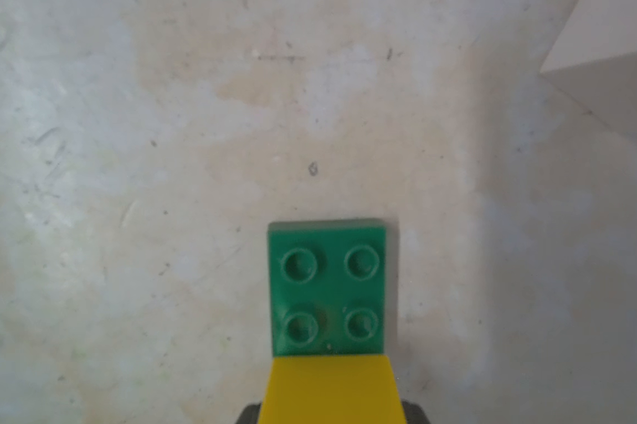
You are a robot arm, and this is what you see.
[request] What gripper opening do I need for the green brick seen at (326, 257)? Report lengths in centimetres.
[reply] The green brick seen at (326, 257): about 2.9 cm.
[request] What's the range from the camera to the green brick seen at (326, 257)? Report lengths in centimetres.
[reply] Somewhere near 9.4 cm.
